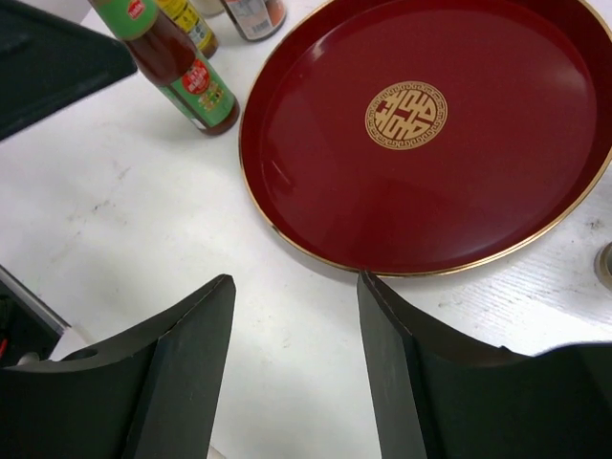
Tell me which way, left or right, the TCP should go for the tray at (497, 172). right
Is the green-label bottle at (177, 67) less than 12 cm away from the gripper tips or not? no
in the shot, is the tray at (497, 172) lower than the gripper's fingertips no
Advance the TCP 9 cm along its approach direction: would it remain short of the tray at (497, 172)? yes
